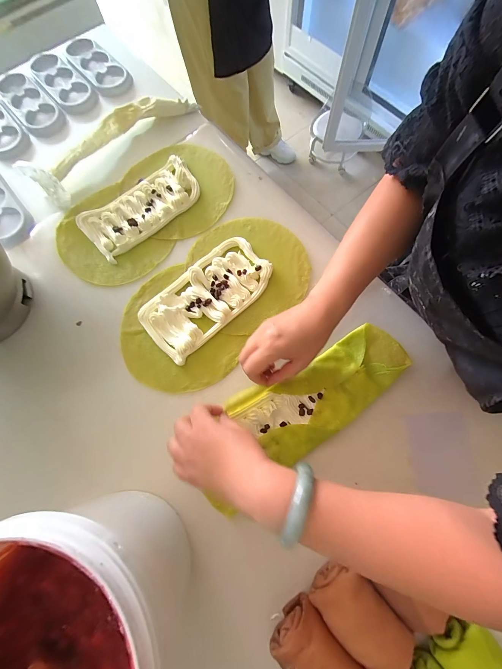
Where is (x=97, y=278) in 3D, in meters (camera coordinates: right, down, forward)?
(-0.259, -0.093, 0.456)

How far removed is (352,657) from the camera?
0.282 meters

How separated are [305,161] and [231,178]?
5.018 ft

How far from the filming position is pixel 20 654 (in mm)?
246

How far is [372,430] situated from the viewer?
39.7cm

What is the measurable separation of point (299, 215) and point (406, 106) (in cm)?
181.7

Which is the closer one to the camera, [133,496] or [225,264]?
[133,496]

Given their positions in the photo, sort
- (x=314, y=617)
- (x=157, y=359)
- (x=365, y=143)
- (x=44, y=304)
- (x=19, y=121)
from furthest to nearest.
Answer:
(x=365, y=143) → (x=19, y=121) → (x=44, y=304) → (x=157, y=359) → (x=314, y=617)

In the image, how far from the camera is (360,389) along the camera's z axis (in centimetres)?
38.1

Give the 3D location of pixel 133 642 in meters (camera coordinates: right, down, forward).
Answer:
(-0.076, 0.199, 0.175)

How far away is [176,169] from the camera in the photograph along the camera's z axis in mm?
489

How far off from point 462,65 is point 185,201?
0.393 m

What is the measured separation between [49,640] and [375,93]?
227.5 centimetres

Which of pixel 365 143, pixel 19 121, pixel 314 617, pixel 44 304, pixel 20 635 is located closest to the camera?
pixel 20 635

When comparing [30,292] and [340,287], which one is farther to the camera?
[30,292]

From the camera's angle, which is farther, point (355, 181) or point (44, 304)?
point (355, 181)

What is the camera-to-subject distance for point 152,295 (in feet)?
1.462

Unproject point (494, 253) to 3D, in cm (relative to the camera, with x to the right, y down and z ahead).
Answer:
(19.1, -6.3, 21.3)

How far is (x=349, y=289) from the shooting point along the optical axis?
33.3 cm

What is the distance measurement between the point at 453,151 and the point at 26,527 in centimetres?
44.7

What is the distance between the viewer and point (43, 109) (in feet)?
1.846

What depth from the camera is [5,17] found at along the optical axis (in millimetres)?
965

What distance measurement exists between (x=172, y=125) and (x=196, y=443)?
0.634 m
